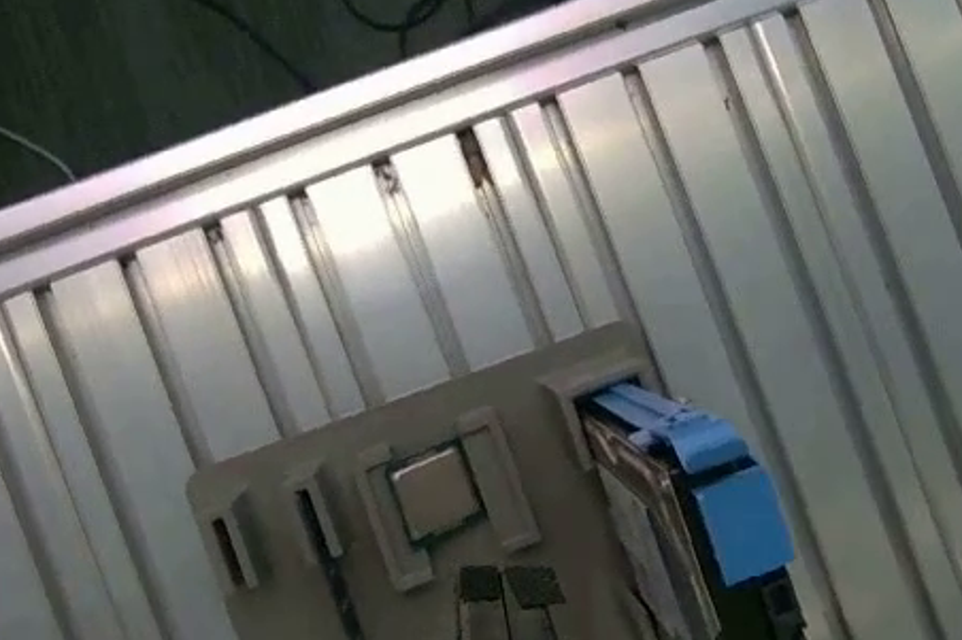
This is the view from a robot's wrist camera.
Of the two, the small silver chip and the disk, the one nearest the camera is the disk.
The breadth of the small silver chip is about 31 millimetres.
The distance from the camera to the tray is 362 millimetres.
